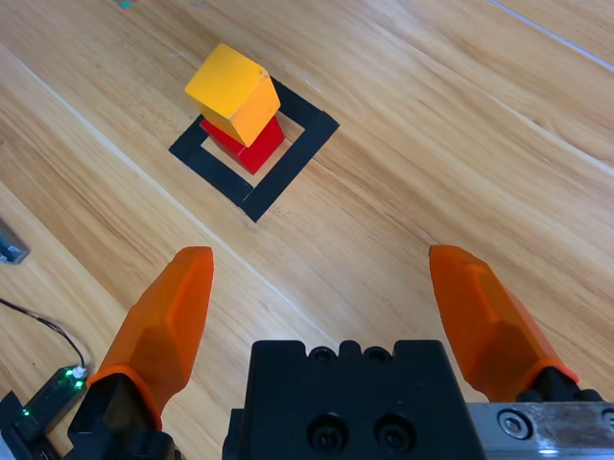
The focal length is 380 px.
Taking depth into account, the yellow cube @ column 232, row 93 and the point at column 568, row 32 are 262 mm apart.
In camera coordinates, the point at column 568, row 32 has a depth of 284 mm.
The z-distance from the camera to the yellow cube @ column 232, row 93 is 225 mm.
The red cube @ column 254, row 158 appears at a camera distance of 285 mm.
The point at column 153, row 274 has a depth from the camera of 298 mm.
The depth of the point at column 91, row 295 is 303 mm.
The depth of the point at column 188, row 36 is 334 mm.
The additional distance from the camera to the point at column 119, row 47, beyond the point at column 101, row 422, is 272 mm.
